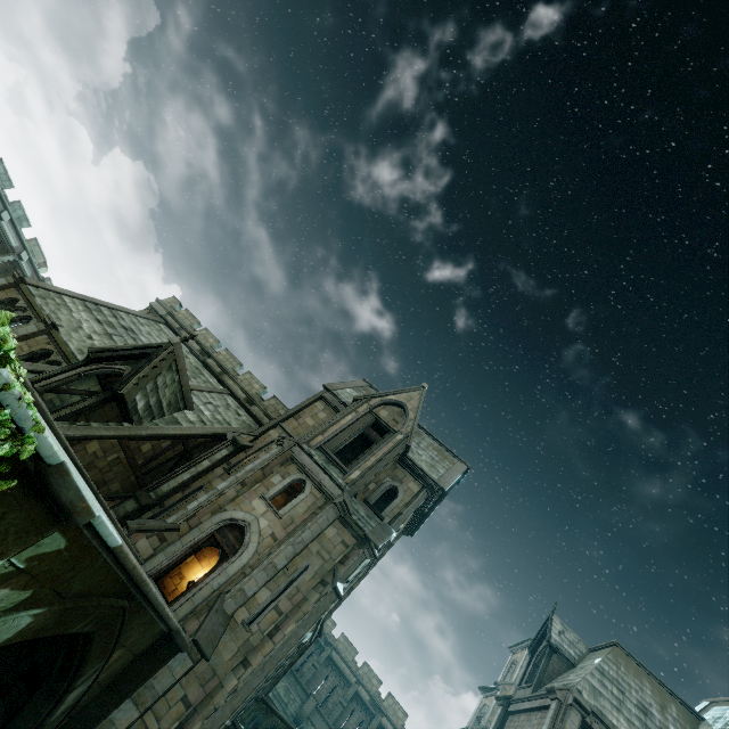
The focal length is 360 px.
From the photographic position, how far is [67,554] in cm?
581

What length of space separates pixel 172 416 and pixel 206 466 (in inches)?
123

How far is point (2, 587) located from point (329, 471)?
44.2ft

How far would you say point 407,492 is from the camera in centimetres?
2036

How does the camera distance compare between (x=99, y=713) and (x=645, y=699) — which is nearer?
(x=99, y=713)

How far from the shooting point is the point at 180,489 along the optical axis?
17953mm

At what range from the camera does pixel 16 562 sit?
16.9 feet

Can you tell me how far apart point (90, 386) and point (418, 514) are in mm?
18877

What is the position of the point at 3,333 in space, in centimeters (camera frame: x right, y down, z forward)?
(-318, -28, 321)

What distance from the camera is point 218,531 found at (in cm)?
1545

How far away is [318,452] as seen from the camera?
750 inches

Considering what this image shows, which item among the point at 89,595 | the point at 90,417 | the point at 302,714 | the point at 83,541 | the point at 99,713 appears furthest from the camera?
the point at 302,714

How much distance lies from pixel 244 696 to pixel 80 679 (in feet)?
19.2

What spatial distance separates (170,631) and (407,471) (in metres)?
13.5

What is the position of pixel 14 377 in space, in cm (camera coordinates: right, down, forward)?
(-361, 13, 376)

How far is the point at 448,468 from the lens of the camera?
23.1 meters

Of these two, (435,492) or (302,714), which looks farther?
(302,714)

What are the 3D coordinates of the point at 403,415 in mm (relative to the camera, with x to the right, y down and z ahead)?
(2434, 3140, 22578)

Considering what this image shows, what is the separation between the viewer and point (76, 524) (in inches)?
187

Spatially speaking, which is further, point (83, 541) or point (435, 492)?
point (435, 492)

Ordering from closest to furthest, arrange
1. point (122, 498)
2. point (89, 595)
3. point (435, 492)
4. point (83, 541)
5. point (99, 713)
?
1. point (83, 541)
2. point (89, 595)
3. point (99, 713)
4. point (122, 498)
5. point (435, 492)

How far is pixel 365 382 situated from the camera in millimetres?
28422

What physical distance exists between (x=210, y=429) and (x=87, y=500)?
1564 centimetres
